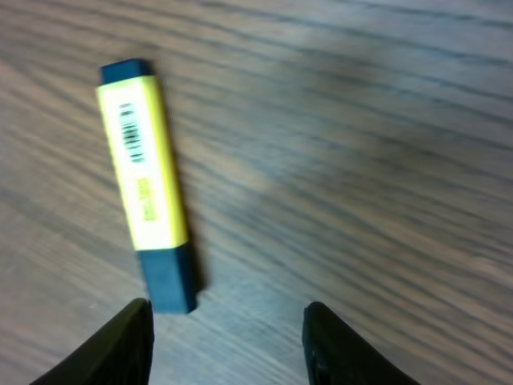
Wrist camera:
Question: What's the camera's distance to the yellow marker at 133,110, in centimeters?
Answer: It's about 14.4 centimetres away.

Question: Can I get the width of the yellow marker at 133,110, in centimeters?
Answer: Around 2.5 centimetres, I'd say.

Question: Quick question, how long is the yellow marker at 133,110, in centimeters?
Answer: My estimate is 11.4 centimetres.

